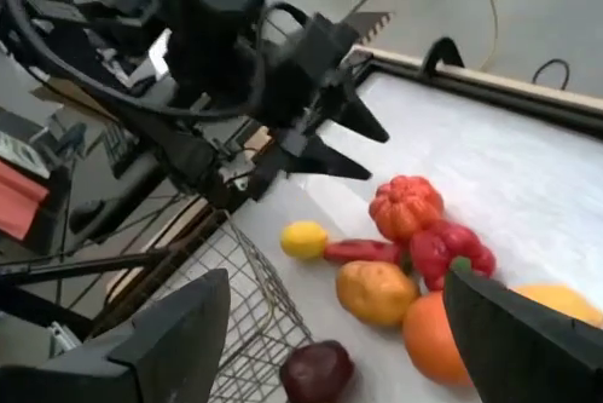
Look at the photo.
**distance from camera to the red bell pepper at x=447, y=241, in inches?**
approx. 14.4 in

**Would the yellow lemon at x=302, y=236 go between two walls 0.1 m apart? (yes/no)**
yes

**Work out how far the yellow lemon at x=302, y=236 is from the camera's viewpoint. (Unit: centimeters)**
approx. 52.6 cm

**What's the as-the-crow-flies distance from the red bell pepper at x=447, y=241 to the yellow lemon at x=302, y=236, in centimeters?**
approx. 20.9 cm

